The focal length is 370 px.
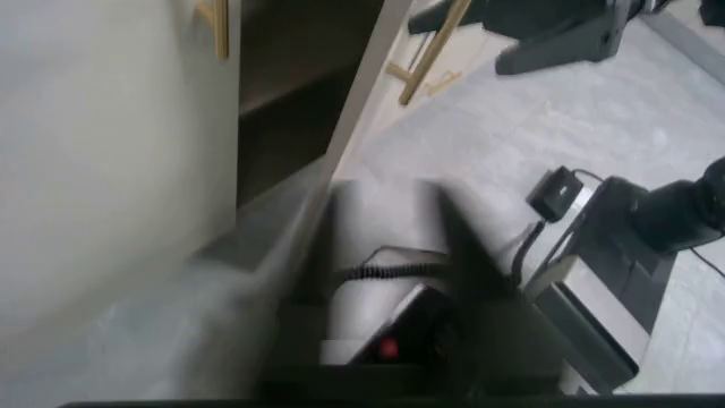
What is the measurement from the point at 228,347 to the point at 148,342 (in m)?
0.141

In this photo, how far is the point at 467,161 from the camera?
3.640 ft

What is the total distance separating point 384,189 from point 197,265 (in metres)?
0.497

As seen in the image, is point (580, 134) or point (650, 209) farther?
point (580, 134)

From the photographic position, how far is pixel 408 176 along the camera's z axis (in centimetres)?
102.9

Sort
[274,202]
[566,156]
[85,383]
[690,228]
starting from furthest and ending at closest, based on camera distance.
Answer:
[566,156]
[274,202]
[85,383]
[690,228]

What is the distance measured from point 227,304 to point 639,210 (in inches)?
28.16

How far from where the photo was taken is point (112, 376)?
63.4 centimetres

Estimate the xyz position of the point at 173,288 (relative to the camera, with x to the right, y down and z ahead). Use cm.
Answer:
(-37.6, 15.7, 73.5)

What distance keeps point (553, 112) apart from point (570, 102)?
0.407 feet

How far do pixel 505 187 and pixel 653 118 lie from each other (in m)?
0.972

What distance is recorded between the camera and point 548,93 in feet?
4.511

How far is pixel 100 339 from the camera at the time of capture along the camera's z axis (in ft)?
2.136

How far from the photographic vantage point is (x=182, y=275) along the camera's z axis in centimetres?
75.2

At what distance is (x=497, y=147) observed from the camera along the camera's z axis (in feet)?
3.857

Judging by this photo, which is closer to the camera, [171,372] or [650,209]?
[650,209]

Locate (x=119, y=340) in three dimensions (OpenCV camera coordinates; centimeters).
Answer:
(-43.8, 23.6, 66.1)

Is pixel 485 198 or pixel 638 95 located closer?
pixel 485 198

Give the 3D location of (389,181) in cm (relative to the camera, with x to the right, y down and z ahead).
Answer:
(7.4, -7.6, 101.5)

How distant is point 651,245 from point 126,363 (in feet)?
2.710

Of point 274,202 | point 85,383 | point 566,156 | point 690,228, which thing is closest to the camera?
point 690,228

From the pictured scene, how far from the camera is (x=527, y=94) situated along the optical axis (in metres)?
1.335

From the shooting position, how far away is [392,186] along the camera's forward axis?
3.324ft
